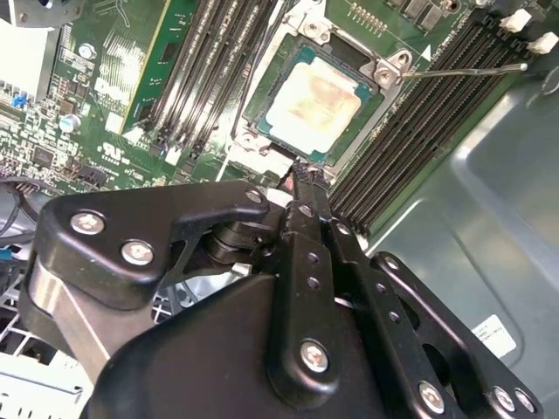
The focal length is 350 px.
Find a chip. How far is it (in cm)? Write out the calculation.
Pixel: (312, 98)
Edges: (289, 144), (337, 71)
Size in the image = √((337 − 289)² + (144 − 71)²) = 87 px
Physical size ≈ 4.9 cm
Distance = focal length × physical size ÷ size in the image = 350 × 4.9 ÷ 87 = 19.7 cm
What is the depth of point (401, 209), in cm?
23.6
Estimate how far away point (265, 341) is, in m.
0.068
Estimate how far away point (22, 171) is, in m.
0.224
